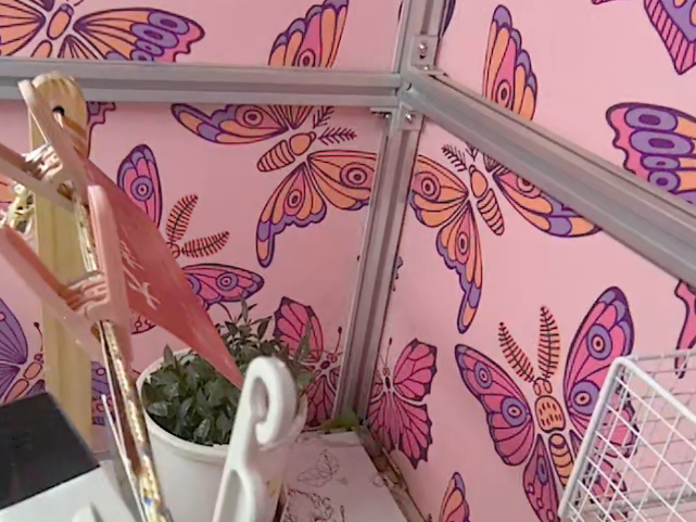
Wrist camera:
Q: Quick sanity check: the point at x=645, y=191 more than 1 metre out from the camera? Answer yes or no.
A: no
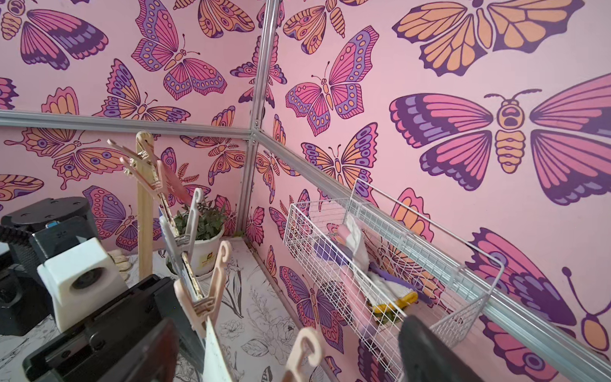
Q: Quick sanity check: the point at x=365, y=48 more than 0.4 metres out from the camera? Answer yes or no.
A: yes
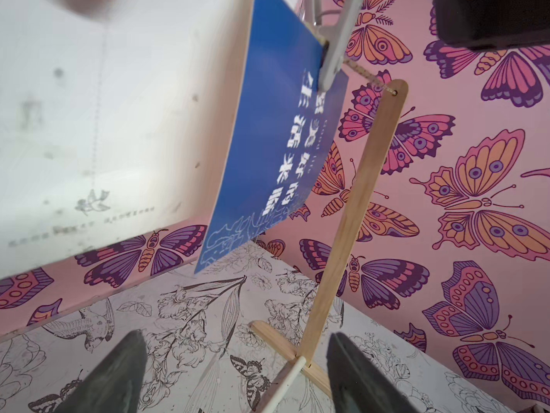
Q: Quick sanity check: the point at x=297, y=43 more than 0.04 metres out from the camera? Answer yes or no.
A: yes
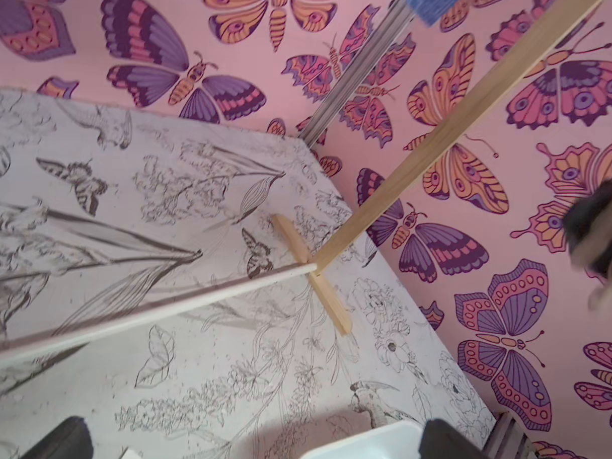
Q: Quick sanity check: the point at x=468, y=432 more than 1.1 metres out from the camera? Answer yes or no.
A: no
